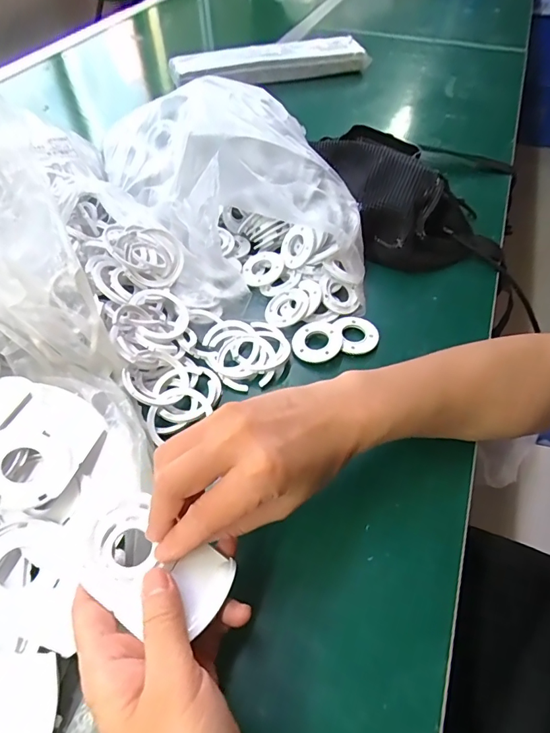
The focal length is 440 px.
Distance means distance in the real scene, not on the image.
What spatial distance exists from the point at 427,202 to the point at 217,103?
245mm

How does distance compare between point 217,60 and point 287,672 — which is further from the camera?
point 217,60

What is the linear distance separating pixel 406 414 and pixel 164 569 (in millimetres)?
167

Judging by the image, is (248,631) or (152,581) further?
(248,631)

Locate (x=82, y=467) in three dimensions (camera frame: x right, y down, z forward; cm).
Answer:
(-13.0, 6.8, 29.8)

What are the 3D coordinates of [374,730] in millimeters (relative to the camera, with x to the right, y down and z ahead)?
(53, 192, 234)

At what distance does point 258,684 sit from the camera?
0.812ft

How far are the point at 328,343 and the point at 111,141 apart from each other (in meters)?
0.38

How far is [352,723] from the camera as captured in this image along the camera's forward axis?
237mm

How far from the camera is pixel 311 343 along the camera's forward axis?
0.41m

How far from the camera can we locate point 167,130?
49.0 cm

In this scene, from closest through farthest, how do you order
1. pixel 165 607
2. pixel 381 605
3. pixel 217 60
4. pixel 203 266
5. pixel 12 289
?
pixel 165 607 → pixel 381 605 → pixel 12 289 → pixel 203 266 → pixel 217 60

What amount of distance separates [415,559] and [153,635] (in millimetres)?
173

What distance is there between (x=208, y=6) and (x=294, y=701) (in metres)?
2.06

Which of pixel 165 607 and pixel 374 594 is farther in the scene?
pixel 374 594

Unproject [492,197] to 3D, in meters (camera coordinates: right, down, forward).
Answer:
(0.318, -0.247, 0.649)

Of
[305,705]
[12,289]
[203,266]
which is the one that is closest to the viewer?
[305,705]

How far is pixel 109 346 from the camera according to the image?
0.34m

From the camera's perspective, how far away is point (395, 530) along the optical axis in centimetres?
30.5

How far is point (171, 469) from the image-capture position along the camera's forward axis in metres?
0.22

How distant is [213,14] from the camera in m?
1.64

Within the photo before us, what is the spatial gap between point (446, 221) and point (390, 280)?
10.4cm

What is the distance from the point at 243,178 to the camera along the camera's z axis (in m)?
0.44
